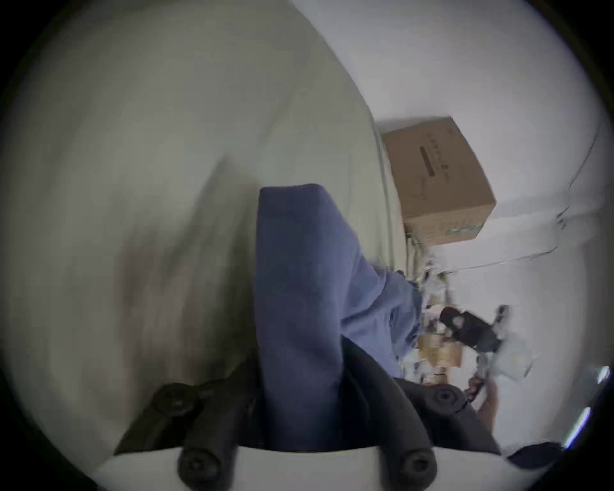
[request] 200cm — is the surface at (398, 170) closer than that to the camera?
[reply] yep
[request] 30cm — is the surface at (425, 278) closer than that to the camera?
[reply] nope
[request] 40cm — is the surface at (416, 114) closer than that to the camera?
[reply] nope
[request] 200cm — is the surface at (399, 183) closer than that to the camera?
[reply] yep
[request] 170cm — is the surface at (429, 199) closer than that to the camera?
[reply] yep
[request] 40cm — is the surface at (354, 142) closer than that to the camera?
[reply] yep
